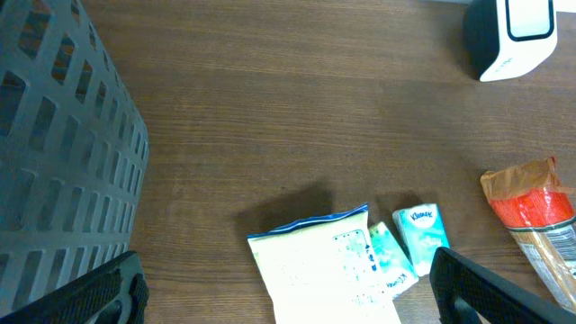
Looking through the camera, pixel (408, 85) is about 42.1 centimetres away.
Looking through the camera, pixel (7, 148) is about 13.1 centimetres away.
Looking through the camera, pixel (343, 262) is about 31.1 centimetres away.
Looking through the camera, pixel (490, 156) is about 40.4 centimetres away.
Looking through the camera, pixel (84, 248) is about 21.3 centimetres away.
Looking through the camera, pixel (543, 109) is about 43.2 centimetres away.
